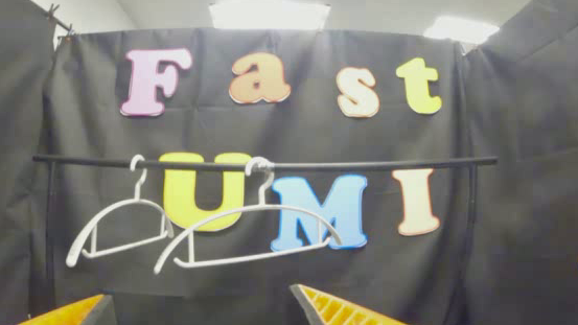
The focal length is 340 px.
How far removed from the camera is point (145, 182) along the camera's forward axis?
107.0 centimetres

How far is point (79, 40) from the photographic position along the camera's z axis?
1081mm

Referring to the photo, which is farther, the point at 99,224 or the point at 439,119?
the point at 439,119

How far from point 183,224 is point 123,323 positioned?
1.663 feet

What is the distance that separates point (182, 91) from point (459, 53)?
3.909 feet

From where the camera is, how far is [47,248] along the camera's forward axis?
94.1cm

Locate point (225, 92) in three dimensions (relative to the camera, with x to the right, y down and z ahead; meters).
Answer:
(-0.223, -0.284, 1.149)

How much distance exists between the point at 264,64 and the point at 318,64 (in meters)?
0.20

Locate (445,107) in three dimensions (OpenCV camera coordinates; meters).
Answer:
(0.652, -0.225, 1.239)

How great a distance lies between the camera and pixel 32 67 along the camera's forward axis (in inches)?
39.55

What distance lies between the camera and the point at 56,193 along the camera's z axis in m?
0.97

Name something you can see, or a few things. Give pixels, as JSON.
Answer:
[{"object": "black rail", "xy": [367, 165]}]

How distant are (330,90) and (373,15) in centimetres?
232.3

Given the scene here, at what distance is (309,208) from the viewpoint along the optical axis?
114.4cm

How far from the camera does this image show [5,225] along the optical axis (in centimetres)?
85.6

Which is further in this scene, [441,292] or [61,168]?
[441,292]

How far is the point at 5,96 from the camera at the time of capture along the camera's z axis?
0.88 metres
